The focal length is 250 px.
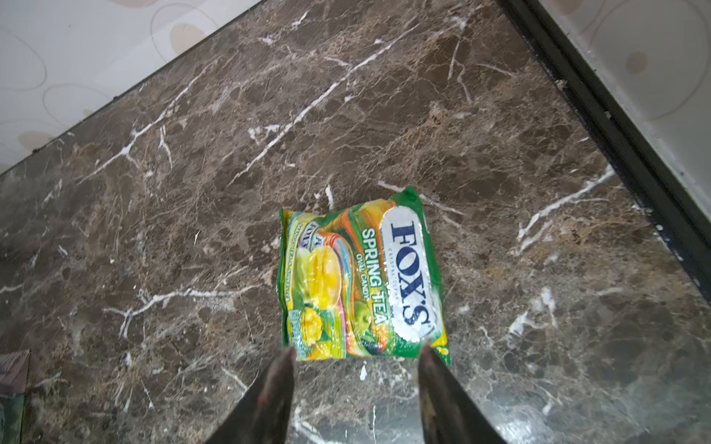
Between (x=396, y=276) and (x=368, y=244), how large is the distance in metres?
0.03

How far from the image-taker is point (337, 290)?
214mm

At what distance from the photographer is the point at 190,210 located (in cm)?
30.9

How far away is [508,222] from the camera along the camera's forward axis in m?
0.21

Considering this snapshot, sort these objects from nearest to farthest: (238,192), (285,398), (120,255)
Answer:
(285,398) < (238,192) < (120,255)

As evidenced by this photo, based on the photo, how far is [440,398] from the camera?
0.07 m

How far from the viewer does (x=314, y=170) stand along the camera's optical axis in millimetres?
275

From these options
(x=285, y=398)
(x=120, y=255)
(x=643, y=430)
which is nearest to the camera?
(x=285, y=398)

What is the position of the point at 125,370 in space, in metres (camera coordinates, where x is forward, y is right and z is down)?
(0.289, -0.266, 0.163)

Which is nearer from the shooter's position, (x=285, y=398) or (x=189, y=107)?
(x=285, y=398)

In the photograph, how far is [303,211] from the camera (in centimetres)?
26.8

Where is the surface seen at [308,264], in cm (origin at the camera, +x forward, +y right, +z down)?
(22.2, -4.1, 3.6)

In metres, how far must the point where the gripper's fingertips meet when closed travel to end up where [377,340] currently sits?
0.11

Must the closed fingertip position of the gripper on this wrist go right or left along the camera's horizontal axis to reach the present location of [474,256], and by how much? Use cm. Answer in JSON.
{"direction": "right", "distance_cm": 10.5}

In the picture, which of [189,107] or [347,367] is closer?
[347,367]

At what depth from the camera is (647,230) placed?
19.0cm

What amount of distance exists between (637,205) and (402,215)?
0.600 ft

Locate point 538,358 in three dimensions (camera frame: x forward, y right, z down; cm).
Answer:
(19.2, 14.3, 10.0)

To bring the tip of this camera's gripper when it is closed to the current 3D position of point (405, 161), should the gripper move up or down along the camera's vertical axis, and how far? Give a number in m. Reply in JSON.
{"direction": "up", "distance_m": 0.106}

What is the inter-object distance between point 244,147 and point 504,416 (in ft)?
1.17

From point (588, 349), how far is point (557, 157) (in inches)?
5.67

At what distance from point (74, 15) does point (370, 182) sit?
450 millimetres

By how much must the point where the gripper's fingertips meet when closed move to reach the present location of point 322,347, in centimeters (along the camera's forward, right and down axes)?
(12.2, -2.8, 5.3)

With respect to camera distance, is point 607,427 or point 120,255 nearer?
point 607,427

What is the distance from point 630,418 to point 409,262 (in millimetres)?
179

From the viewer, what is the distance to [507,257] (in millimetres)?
211

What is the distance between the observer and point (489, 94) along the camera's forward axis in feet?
0.79
